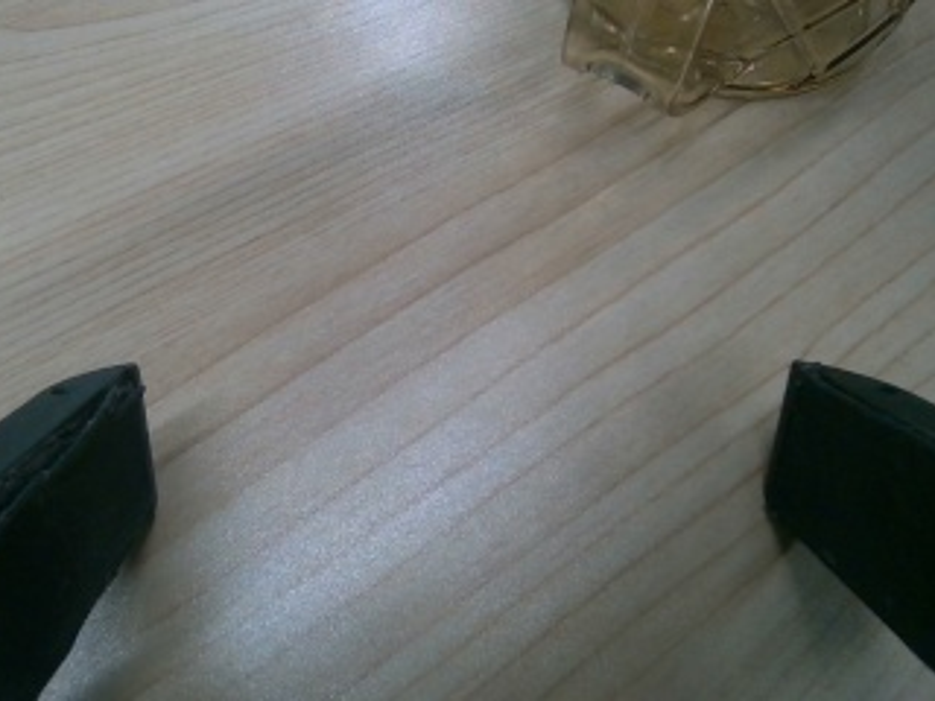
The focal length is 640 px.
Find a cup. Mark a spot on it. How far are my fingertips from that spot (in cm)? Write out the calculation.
Where the fingertips would meet: pixel (445, 392), depth ≈ 11.4 cm
Cup: pixel (726, 45), depth ≈ 12.7 cm
Forward = object depth - fingertip depth = 12.7 - 11.4 = 1.3 cm
Right of the fingertips ≈ 5.8 cm
Down from the fingertips ≈ -6.9 cm
Total distance = √(forward² + right² + down²) = √(1.3² + 5.8² + (-6.9)²) = 9.1 cm
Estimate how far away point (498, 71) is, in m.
0.141
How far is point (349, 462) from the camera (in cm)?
10.3
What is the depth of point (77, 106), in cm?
13.5
